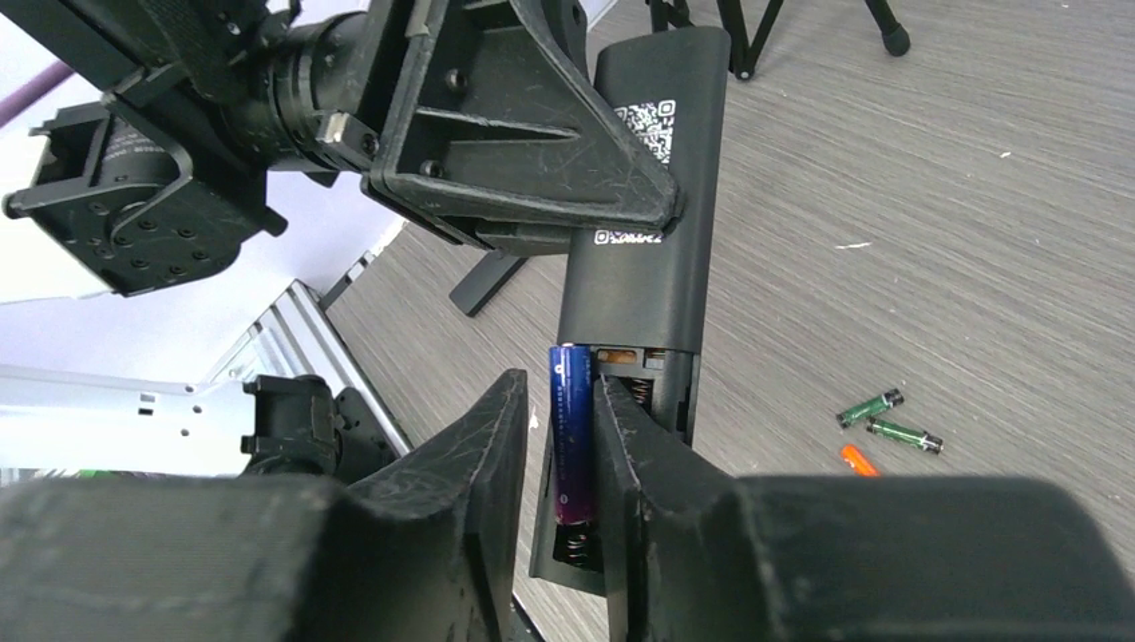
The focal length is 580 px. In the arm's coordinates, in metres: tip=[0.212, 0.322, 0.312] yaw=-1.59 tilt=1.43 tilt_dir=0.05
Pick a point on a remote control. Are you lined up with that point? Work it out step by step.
Remote control: at (647, 256)
Where the gripper would land if lowered vertically: (558, 388)
Gap right in the image: about 0.028 m
Gap up in the image: about 0.027 m
Image right, in the arm's axes = (cos(yaw), sin(yaw)) = (cos(-1.59), sin(-1.59)) = (-0.019, -1.000)
Image up, in the arm's axes = (-sin(yaw), cos(yaw)) = (1.000, -0.019)
Move = gap right * image right + gap up * image up = 0.028 * (-0.019, -1.000) + 0.027 * (1.000, -0.019) = (0.026, -0.029) m
New position = tip + move = (0.212, 0.322) + (0.026, -0.029) = (0.238, 0.293) m
Distance to move = sqrt(0.026^2 + (-0.029)^2) = 0.039 m
Lined up (within 0.02 m)? 0.039 >= 0.02, so no
